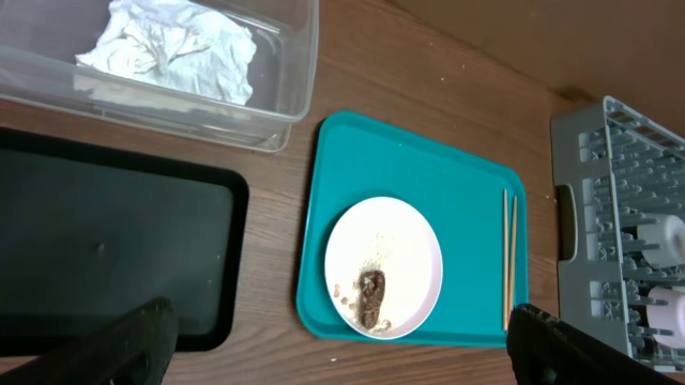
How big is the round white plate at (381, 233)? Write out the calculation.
Actual size ≈ 18.5 cm
Opposite edges: (383, 197), (383, 338)
Size in the image = 338 − 197 = 141 px
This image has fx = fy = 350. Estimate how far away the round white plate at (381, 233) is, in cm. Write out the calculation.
Depth = focal length × actual size ÷ size in the image = 350 × 18.5 ÷ 141 = 45.9 cm
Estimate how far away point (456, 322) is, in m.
0.52
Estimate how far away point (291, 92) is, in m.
0.42
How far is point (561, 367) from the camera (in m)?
0.07
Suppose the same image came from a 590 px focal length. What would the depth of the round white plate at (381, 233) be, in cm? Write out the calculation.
Depth = focal length × actual size ÷ size in the image = 590 × 18.5 ÷ 141 = 77.4 cm
